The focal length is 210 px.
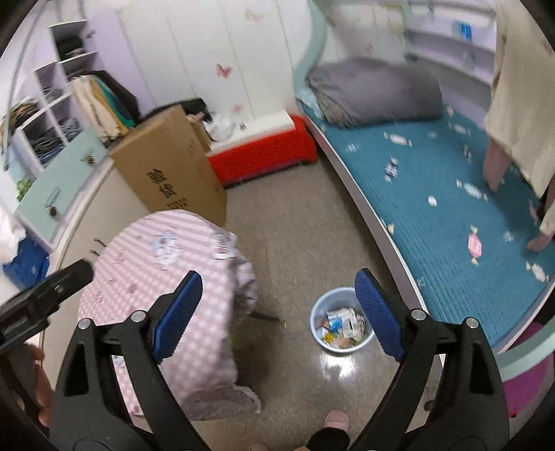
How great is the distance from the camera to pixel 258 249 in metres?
1.272

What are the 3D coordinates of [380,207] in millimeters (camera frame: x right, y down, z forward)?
(382, -22, 743)

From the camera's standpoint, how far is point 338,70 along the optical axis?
1.233 m

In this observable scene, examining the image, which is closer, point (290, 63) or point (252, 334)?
point (252, 334)

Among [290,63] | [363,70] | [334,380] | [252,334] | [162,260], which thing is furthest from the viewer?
[290,63]

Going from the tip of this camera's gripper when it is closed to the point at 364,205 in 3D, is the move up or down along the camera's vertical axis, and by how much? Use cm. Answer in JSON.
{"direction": "up", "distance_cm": 7.1}

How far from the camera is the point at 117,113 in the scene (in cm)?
96.6

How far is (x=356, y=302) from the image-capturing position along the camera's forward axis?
2.508 feet

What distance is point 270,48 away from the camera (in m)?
1.258

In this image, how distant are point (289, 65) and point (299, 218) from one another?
3.890ft

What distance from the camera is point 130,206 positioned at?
1092 mm

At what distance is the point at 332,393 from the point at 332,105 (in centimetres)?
146.2

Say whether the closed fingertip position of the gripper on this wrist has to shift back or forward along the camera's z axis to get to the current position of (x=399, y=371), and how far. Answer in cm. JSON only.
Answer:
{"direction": "back", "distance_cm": 8.4}

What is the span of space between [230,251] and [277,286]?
0.719 metres

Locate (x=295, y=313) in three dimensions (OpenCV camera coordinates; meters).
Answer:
(0.078, 0.485, 0.963)

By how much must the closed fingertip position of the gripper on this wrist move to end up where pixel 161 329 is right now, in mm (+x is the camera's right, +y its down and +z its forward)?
(-45, 7, -66)

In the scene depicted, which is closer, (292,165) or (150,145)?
(150,145)

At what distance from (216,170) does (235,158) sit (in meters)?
0.172

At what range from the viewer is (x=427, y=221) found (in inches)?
25.12

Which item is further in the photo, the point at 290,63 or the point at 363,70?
the point at 290,63

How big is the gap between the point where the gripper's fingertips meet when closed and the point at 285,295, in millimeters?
988

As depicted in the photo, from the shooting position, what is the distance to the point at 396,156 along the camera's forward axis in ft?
2.978

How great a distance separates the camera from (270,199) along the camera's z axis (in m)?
1.542

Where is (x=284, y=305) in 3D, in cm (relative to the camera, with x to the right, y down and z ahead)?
(2.8, 45.9, 100.4)

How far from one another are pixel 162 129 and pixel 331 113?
0.926m

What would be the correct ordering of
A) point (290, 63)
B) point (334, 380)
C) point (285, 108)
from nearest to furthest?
1. point (334, 380)
2. point (290, 63)
3. point (285, 108)

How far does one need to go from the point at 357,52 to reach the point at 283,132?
3.219ft
